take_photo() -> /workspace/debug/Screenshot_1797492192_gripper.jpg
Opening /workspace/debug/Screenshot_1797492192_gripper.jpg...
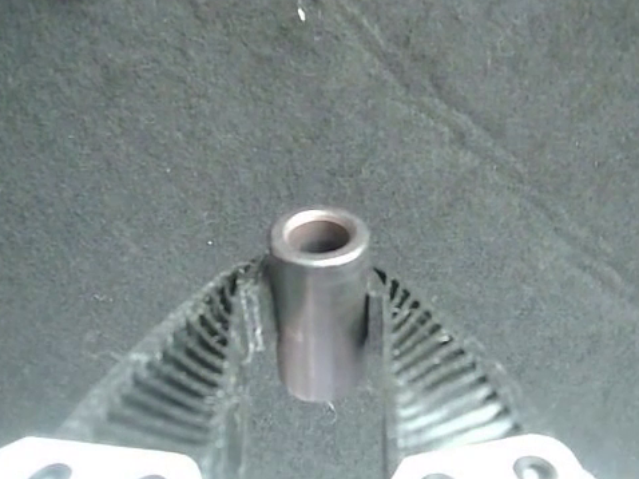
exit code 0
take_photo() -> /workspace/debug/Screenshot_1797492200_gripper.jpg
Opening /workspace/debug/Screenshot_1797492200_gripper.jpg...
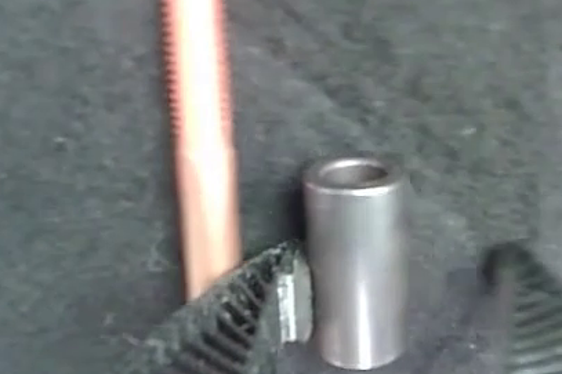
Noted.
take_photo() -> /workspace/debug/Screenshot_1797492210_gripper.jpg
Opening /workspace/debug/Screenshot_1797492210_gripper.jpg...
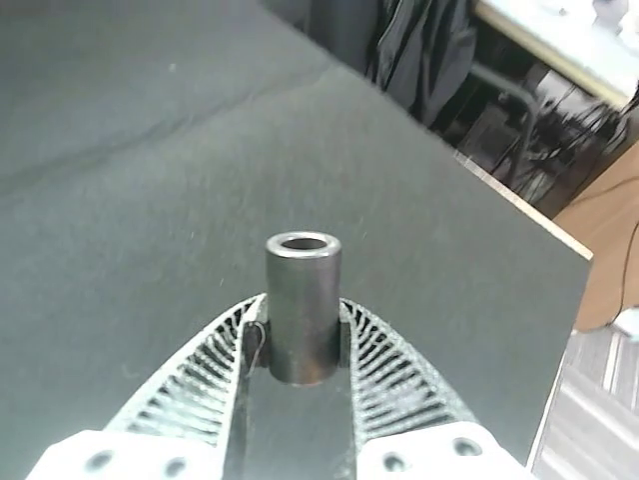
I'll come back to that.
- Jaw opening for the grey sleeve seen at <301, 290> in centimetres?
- 1.9 centimeters
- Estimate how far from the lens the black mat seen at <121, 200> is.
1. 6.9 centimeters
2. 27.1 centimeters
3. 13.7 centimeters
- 2
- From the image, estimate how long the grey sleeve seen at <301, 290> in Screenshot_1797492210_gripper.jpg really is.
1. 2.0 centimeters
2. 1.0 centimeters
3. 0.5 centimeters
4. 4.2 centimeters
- 4
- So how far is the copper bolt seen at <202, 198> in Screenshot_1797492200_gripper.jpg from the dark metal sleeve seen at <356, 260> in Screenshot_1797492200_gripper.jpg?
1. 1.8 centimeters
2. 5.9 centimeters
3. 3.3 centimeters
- 3
